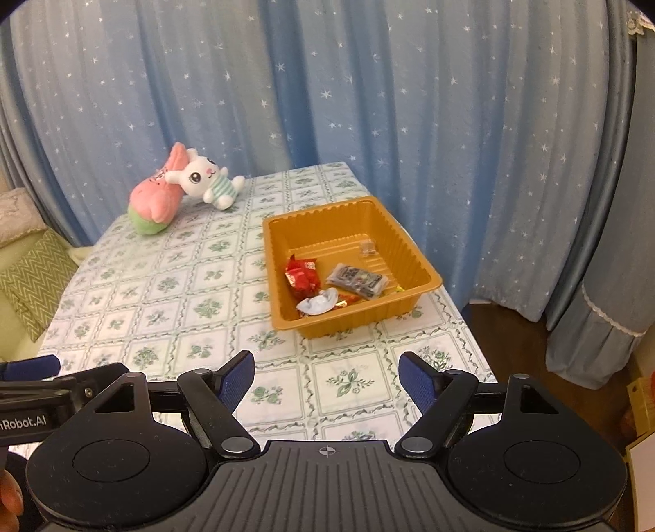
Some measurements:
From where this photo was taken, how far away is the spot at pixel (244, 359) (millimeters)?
115 mm

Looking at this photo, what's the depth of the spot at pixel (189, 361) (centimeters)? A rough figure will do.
39 cm

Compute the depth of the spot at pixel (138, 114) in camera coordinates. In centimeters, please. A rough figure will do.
82 cm

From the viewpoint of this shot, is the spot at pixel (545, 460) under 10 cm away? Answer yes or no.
Yes

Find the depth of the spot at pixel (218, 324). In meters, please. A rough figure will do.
0.44 m

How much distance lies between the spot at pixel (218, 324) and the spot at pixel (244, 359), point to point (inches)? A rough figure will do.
14 in

